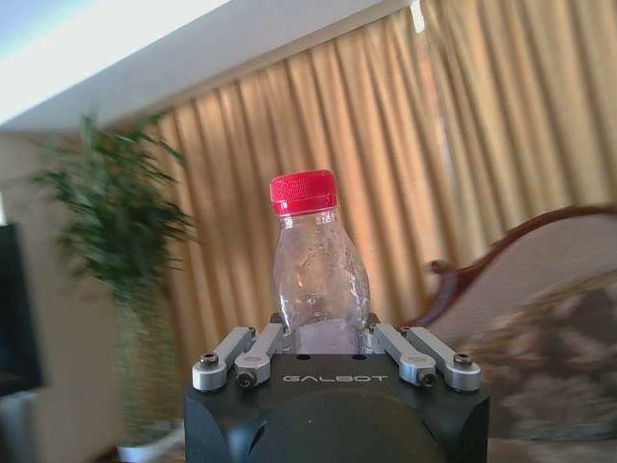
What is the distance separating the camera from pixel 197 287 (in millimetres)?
2387

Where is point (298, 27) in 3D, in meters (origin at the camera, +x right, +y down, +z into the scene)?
(-0.046, -0.963, 1.782)

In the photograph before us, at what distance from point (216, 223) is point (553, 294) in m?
1.772

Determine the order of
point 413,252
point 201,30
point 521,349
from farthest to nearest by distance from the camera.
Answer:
point 413,252
point 201,30
point 521,349

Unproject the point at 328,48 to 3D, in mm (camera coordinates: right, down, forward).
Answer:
(110, -990, 2049)

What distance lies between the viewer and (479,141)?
5.937 ft

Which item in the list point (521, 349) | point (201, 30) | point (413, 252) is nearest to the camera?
point (521, 349)

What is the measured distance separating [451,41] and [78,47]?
68.71 inches

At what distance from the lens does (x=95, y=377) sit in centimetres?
224.0

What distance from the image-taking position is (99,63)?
5.552 ft

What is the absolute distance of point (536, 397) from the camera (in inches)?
41.24

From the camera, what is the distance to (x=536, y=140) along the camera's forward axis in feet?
5.700

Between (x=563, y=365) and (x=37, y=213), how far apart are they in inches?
99.58

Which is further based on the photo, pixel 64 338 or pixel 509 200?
pixel 64 338

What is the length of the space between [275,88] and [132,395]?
5.825ft

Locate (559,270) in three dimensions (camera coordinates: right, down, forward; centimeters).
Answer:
(83.0, 13.0, 125.2)

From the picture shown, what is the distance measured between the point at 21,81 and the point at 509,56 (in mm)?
2363

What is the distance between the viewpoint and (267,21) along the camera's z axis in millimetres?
1679

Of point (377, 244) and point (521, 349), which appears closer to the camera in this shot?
point (521, 349)

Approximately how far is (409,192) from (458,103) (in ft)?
1.579

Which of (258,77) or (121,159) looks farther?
(258,77)

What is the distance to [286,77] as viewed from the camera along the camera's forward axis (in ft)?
7.026

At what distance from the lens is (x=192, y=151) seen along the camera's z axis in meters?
2.370
